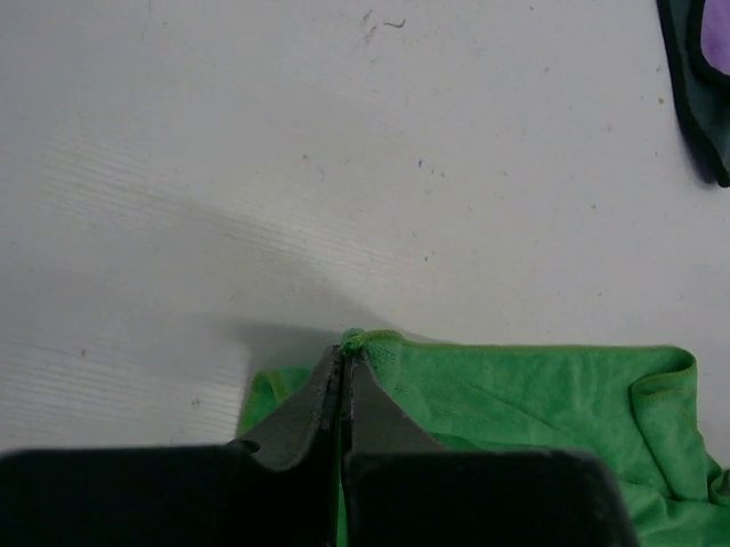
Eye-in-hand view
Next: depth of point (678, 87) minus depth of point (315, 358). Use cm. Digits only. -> 11.9
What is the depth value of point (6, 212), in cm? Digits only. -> 21.0
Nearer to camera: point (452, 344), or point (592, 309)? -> point (452, 344)
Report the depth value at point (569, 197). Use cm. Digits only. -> 34.3
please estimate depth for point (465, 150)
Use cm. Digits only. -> 30.7
